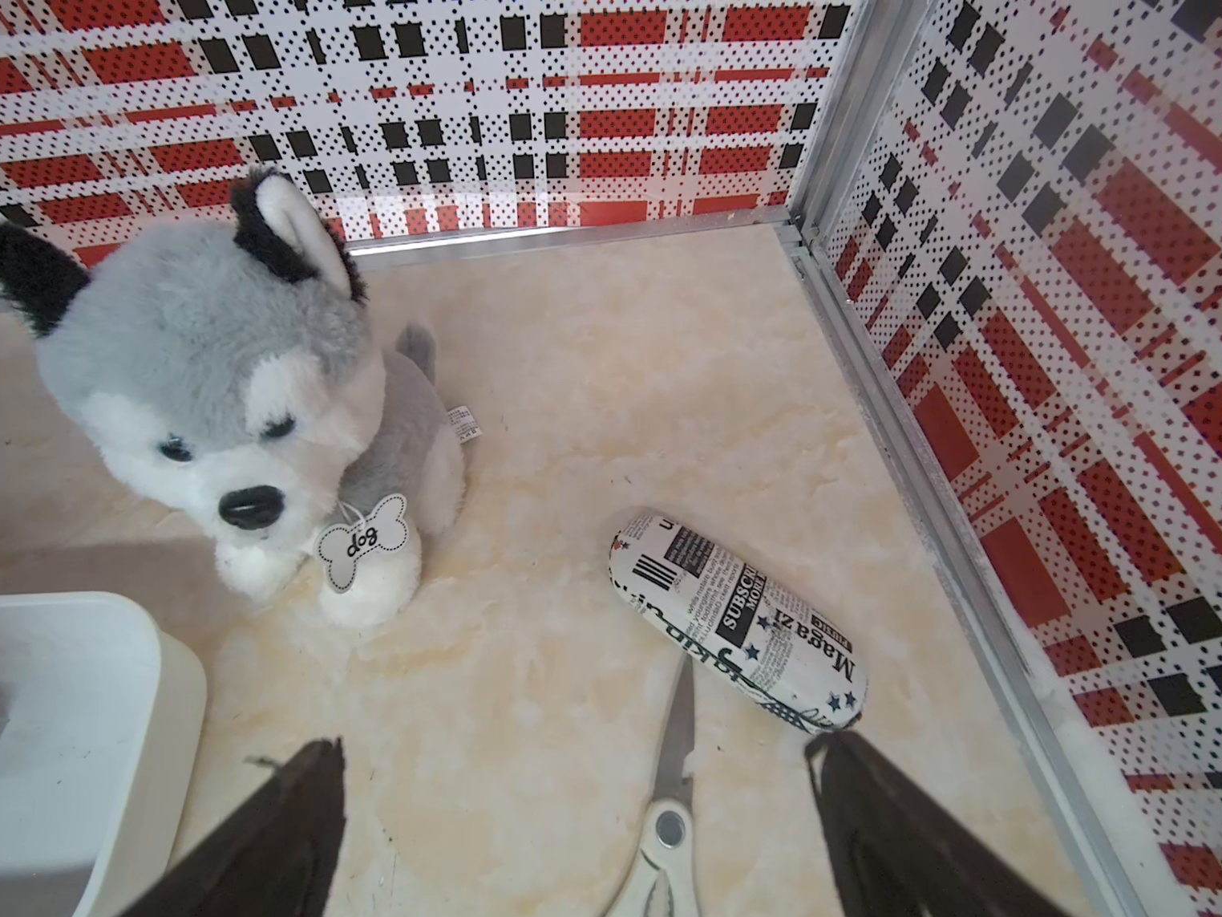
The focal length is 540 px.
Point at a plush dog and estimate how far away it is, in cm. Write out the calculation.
Location: (232, 391)
Edges: (117, 477), (352, 263)
Size in pixels = √((352 − 117)² + (477 − 263)²) = 318 px
True size ≈ 11.7 cm
Distance = focal length × true size ÷ size in pixels = 540 × 11.7 ÷ 318 = 19.9 cm
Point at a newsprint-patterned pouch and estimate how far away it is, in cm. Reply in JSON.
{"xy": [733, 618], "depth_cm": 30.6}
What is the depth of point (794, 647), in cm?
30.2
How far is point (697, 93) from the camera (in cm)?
47.3
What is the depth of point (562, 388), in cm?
42.9
